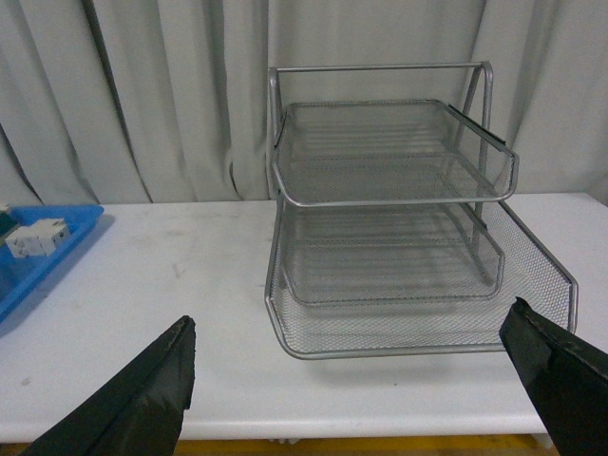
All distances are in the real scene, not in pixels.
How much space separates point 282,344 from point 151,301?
0.963 feet

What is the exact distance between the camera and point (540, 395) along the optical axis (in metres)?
0.09

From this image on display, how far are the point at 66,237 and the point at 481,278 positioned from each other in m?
0.63

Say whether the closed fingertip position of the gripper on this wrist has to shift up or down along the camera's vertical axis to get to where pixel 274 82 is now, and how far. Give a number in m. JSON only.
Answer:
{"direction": "up", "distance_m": 0.237}

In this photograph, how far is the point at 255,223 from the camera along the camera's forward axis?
679mm

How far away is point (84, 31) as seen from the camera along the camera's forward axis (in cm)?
56.0

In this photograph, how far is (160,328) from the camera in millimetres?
465

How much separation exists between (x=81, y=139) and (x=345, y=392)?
1.959ft

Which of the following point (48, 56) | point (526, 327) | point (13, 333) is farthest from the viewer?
point (48, 56)

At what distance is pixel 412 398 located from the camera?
1.207ft

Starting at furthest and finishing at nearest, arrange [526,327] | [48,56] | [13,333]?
1. [48,56]
2. [13,333]
3. [526,327]

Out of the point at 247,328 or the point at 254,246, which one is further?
the point at 254,246

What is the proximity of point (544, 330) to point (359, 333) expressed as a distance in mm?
231

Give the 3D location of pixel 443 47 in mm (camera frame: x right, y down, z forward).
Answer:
(225, -300, 610)

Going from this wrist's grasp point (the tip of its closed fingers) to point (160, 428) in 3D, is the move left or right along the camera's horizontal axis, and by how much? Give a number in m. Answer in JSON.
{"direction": "left", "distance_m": 0.038}

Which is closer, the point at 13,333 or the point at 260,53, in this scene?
the point at 13,333

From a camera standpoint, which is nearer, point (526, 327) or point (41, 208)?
point (526, 327)

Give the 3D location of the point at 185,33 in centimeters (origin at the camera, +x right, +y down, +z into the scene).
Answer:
(-17.6, -29.5, 55.6)

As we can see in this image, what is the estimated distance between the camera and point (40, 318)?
1.587 ft

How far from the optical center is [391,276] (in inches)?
20.50

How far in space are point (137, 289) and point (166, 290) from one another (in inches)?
1.67

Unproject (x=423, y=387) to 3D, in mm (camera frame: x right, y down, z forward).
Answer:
(120, 156, 380)

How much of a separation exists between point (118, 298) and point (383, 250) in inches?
15.21

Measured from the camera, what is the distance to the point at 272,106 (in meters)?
0.55

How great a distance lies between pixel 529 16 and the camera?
559mm

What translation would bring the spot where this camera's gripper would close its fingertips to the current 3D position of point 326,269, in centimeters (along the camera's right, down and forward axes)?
(2.3, 3.0, 43.7)

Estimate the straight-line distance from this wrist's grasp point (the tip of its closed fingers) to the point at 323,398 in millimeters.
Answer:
306
